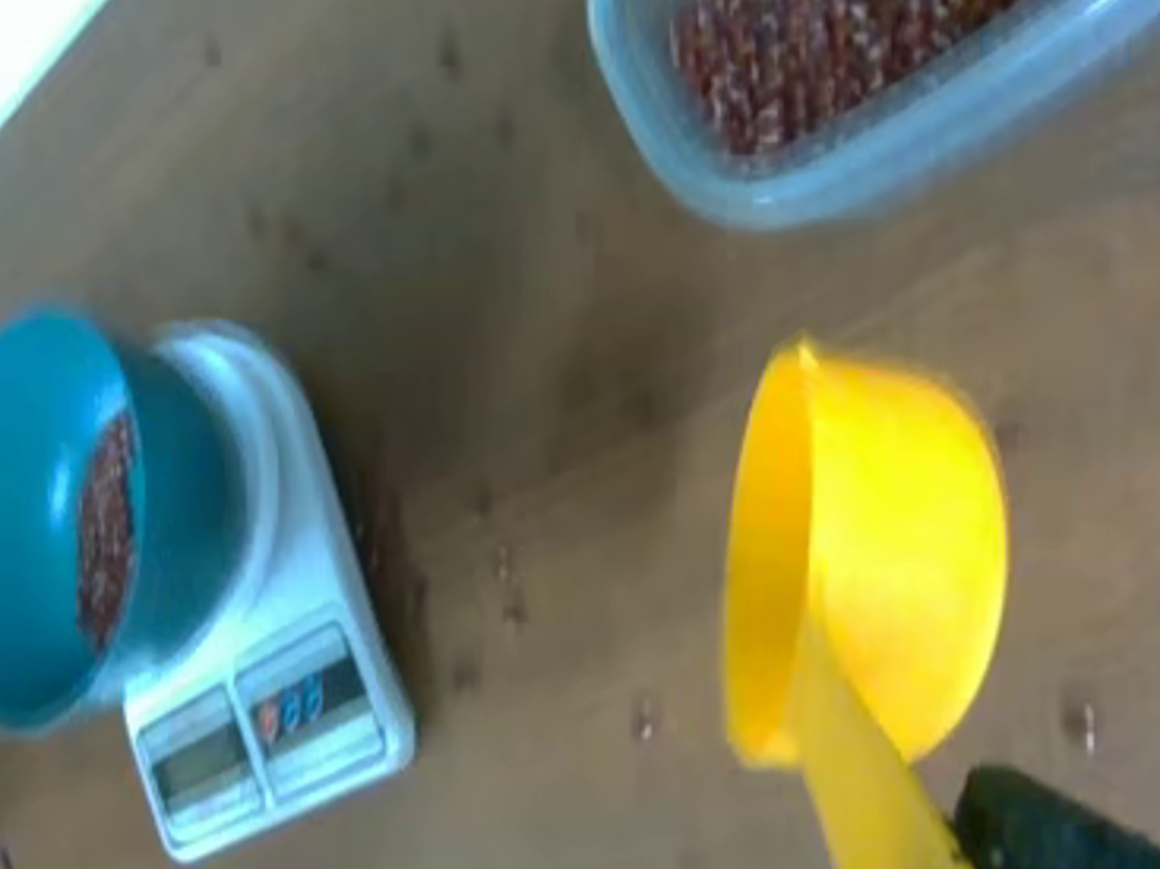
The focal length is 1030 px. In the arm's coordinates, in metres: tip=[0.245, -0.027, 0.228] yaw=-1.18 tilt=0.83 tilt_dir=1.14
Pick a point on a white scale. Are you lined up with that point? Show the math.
White scale: pixel (267, 728)
Where the gripper would land if it went straight down: (989, 654)
Gap right in the picture ≈ -0.275 m
Gap up in the picture ≈ -0.042 m
Picture right, in the arm's axes = (cos(yaw), sin(yaw)) = (cos(-1.18), sin(-1.18)) = (0.381, -0.925)
Picture up, in the arm's axes = (-sin(yaw), cos(yaw)) = (0.925, 0.381)
Move = gap right × picture right + gap up × picture up = -0.275 × (0.381, -0.925) + (-0.042) × (0.925, 0.381) = (-0.144, 0.238) m
Goal = tip + move = (0.245, -0.027) + (-0.144, 0.238) = (0.101, 0.211) m
Length of the move = √((-0.144)² + 0.238²) = 0.278 m
Lined up (within 0.02 m)? 0.278 ≥ 0.02, so no
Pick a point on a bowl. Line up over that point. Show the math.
Bowl: pixel (48, 383)
Where the gripper would land if it went straight down: (989, 654)
Gap right in the picture ≈ -0.371 m
Gap up in the picture ≈ 0.107 m
Picture right, in the arm's axes = (cos(yaw), sin(yaw)) = (cos(-1.18), sin(-1.18)) = (0.381, -0.925)
Picture up, in the arm's axes = (-sin(yaw), cos(yaw)) = (0.925, 0.381)
Move = gap right × picture right + gap up × picture up = -0.371 × (0.381, -0.925) + 0.107 × (0.925, 0.381) = (-0.042, 0.384) m
Goal = tip + move = (0.245, -0.027) + (-0.042, 0.384) = (0.203, 0.357) m
Length of the move = √((-0.042)² + 0.384²) = 0.386 m
Lined up before moving (within 0.02 m)? 0.386 ≥ 0.02, so no
